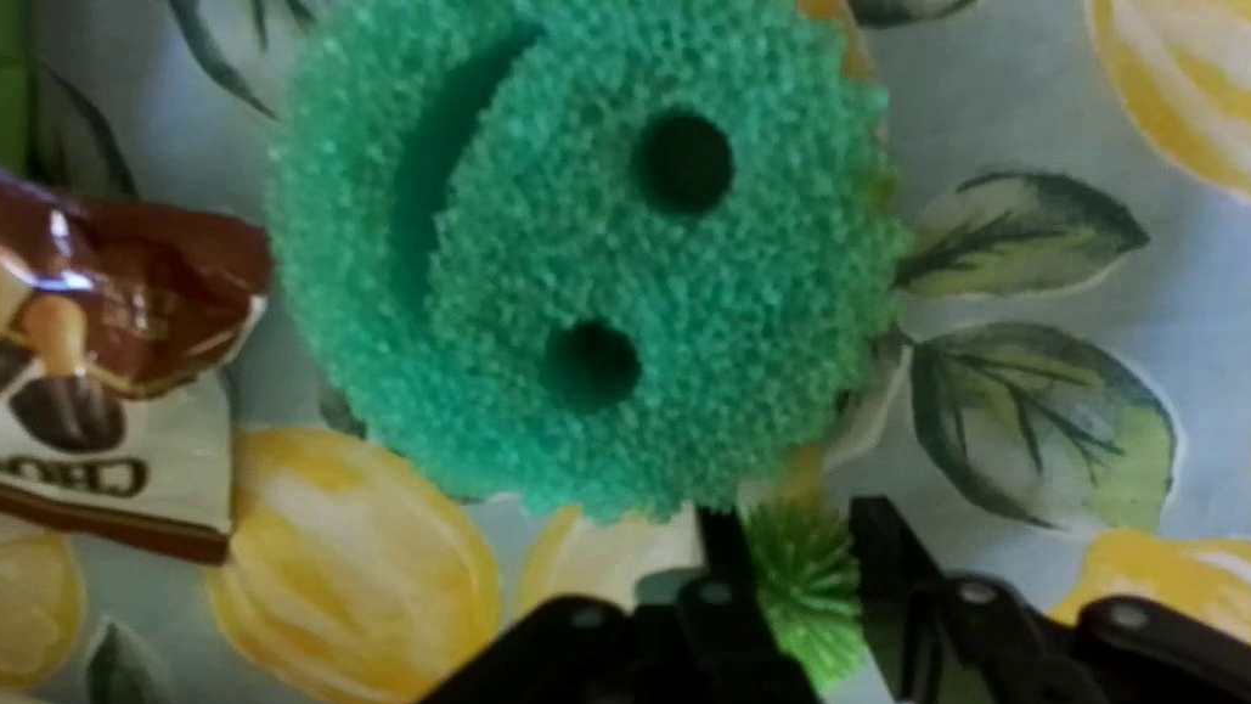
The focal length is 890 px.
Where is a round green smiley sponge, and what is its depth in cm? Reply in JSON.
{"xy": [589, 235], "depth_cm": 13.2}
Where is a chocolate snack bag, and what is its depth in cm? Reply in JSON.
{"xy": [58, 308], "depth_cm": 16.5}
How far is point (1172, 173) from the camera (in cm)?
15.3
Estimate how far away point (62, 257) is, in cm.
16.2
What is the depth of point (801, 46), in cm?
11.9
